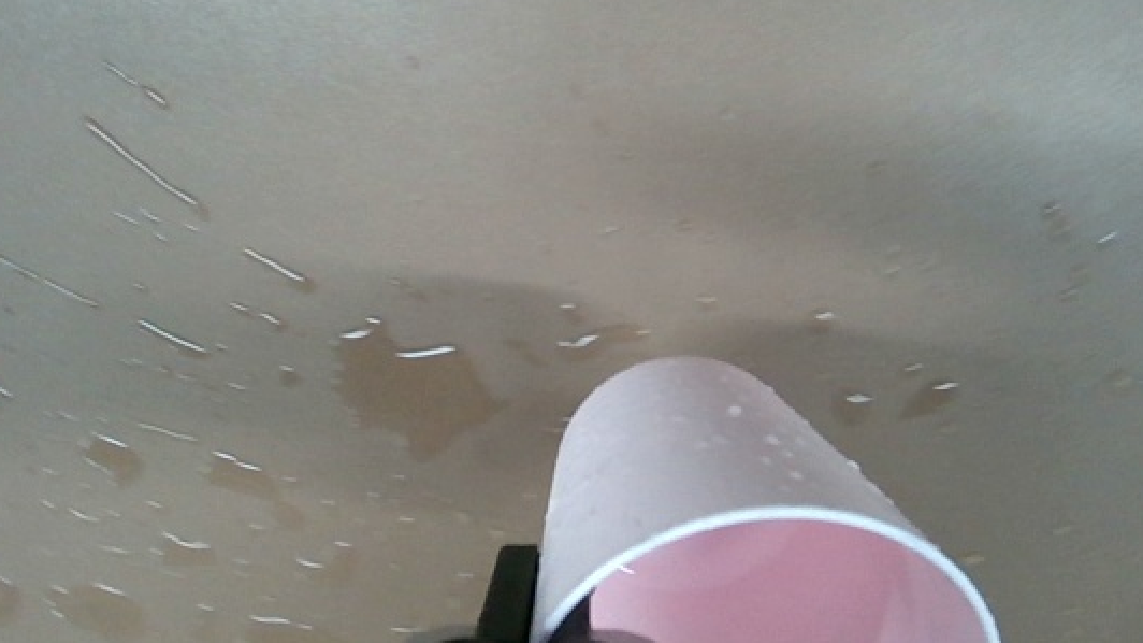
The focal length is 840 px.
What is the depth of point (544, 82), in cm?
24.1
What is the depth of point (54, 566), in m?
0.290
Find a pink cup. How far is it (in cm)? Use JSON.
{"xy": [757, 573], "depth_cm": 20.4}
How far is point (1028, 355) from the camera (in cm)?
26.0
